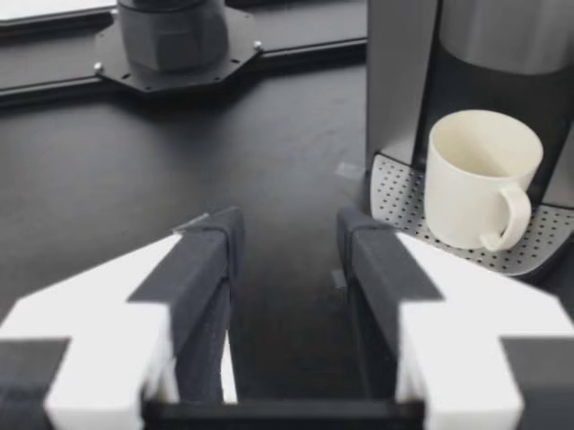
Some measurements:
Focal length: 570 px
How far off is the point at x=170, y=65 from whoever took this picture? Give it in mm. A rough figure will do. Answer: 654 millimetres
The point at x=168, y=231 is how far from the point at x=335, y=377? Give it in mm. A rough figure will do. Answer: 205 millimetres
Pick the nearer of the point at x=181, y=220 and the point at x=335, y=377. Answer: the point at x=335, y=377
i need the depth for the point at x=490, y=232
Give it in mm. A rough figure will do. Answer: 434 millimetres
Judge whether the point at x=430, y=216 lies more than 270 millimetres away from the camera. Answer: yes
